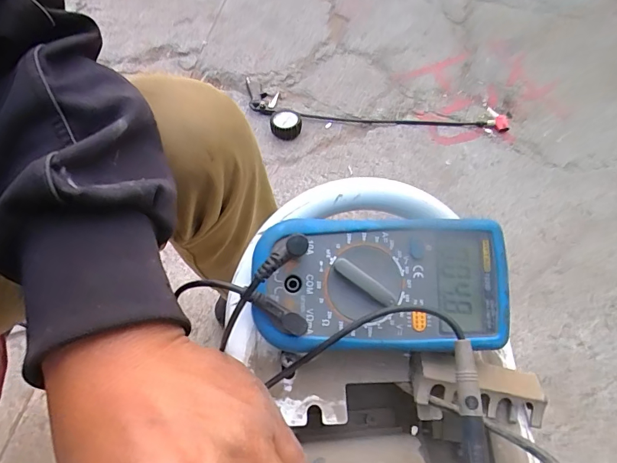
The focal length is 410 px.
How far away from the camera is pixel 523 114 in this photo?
1.040m

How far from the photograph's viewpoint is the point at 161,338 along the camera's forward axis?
202 mm

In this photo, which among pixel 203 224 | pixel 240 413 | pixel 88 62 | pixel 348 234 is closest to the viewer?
pixel 240 413

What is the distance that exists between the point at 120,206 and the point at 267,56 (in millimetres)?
957

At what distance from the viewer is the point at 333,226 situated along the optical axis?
8.38 inches

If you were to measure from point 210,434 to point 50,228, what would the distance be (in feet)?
0.412

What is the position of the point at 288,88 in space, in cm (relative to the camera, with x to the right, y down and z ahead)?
(-5.2, -36.6, 105.2)

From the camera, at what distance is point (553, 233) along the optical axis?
0.856m

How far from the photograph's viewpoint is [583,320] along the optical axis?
2.510 feet

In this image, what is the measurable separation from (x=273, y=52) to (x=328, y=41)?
194mm

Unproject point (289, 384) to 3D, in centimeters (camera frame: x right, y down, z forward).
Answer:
(-1.0, 8.3, 22.2)

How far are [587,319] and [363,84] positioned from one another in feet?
2.515

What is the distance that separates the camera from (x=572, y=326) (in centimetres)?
75.9

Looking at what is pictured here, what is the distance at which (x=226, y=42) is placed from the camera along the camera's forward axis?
1.108 metres

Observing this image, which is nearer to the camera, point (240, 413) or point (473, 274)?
point (240, 413)

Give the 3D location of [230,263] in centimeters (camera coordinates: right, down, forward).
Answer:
(-8.5, 3.4, 44.9)

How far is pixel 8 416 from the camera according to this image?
642 millimetres

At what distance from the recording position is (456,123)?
1023mm

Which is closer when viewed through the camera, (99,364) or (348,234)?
(99,364)

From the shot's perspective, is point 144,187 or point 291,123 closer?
point 144,187

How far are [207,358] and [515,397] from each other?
16.6 cm

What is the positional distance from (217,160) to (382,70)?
93.5 cm

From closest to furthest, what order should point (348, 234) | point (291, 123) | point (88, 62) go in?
1. point (348, 234)
2. point (88, 62)
3. point (291, 123)
